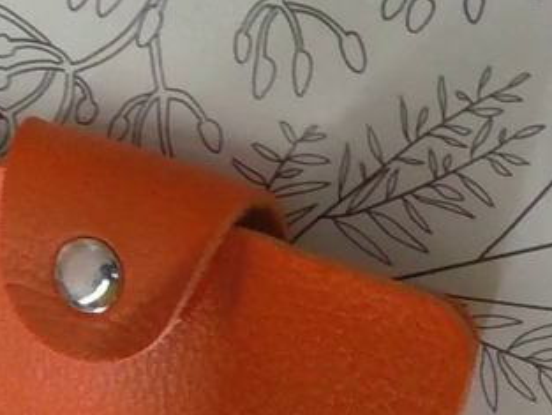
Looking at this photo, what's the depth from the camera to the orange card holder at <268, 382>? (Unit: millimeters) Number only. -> 91
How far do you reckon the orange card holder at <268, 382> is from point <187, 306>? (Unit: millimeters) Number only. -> 15
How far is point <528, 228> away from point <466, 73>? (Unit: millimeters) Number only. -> 22
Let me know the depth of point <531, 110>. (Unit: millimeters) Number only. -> 86
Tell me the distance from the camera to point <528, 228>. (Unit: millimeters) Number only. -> 90
